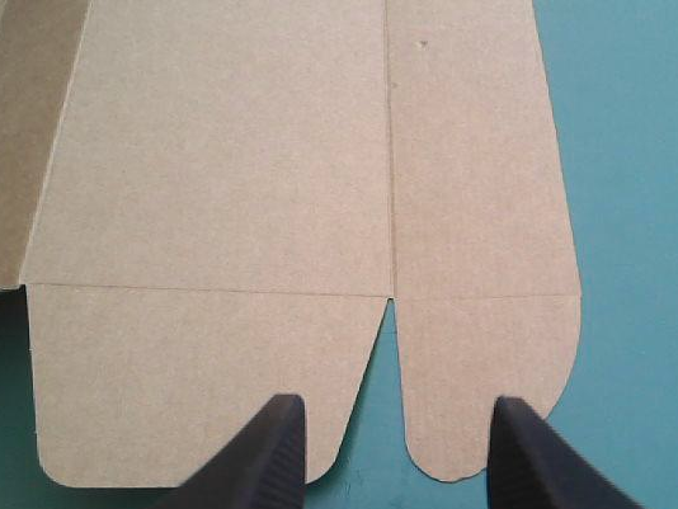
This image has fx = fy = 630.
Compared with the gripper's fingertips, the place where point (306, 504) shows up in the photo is lower.
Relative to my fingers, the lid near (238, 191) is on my left.
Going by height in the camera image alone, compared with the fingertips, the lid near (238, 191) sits higher.
